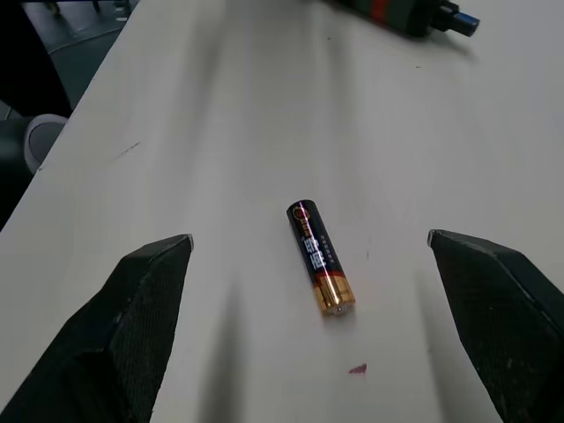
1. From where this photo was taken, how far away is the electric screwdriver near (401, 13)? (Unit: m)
Around 0.217 metres.
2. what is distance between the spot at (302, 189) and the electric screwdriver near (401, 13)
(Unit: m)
Estimated: 0.146 metres.
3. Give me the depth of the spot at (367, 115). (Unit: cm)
I'd estimate 18.4 centimetres.
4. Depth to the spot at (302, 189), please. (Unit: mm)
Approximately 159 millimetres.
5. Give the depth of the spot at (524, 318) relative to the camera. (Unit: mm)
Looks like 63 millimetres.
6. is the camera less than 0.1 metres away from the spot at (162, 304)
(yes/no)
Yes
